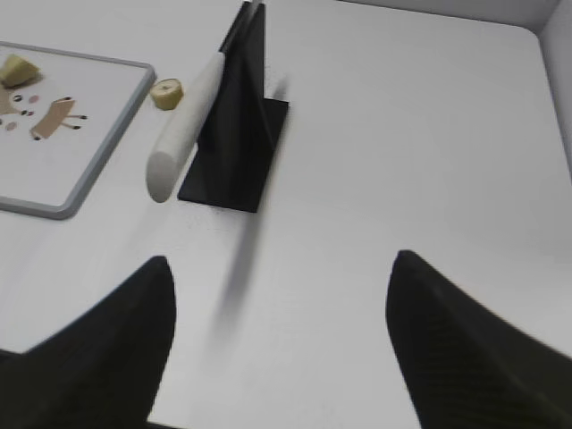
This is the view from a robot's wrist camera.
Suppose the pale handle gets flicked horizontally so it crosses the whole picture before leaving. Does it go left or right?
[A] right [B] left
A
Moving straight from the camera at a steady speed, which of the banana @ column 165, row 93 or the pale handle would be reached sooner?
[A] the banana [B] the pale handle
B
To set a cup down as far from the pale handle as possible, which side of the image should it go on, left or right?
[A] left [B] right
B
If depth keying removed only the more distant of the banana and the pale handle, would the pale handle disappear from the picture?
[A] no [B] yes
A
